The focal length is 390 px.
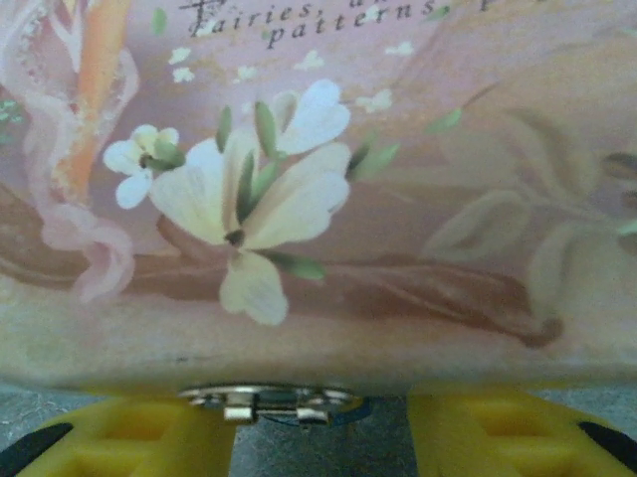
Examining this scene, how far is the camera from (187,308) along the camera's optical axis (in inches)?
1.80

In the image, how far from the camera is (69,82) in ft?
0.199

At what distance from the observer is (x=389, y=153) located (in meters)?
0.046

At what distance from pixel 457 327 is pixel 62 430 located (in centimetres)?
6.4

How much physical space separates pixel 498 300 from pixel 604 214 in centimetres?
1.5

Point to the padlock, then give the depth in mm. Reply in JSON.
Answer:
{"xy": [290, 404], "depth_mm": 50}

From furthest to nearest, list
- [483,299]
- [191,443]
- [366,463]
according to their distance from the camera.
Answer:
[366,463], [191,443], [483,299]

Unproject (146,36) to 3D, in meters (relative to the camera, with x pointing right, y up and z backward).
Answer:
(-0.028, 0.031, -0.061)

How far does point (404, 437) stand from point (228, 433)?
5.4 cm

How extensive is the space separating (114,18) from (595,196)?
0.075 metres

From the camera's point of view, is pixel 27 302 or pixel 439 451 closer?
pixel 27 302

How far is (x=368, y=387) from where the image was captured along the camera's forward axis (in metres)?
0.043

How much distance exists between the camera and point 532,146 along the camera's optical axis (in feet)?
0.145

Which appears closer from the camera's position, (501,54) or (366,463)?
(501,54)

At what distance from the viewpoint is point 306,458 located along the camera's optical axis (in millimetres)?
115

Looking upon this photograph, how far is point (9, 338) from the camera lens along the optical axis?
0.049 metres

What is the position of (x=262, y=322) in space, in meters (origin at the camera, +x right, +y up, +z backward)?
(-0.007, -0.010, -0.043)

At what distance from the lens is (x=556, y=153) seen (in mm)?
43

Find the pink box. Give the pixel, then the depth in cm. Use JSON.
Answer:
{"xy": [418, 200], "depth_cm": 4.3}
